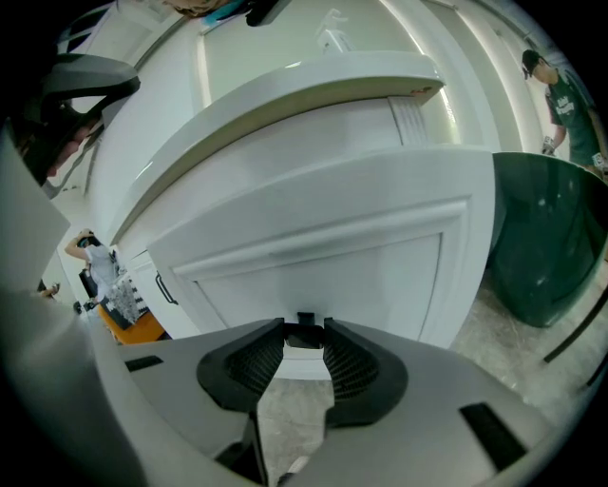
Measured in 3D, the distance from pixel (293, 145) to pixel (353, 151) is eight centimetres.
Of pixel (187, 171) and pixel (280, 136), the camera is farther from pixel (187, 171).
distance from pixel (218, 141) to pixel (313, 125) is roughly thirteen centimetres
The camera is separated from pixel (218, 141) by fifteen centimetres.
Pixel (313, 125) appears at a camera distance of fifteen centimetres.
Measured from the camera, pixel (407, 140) is thirteen centimetres away.
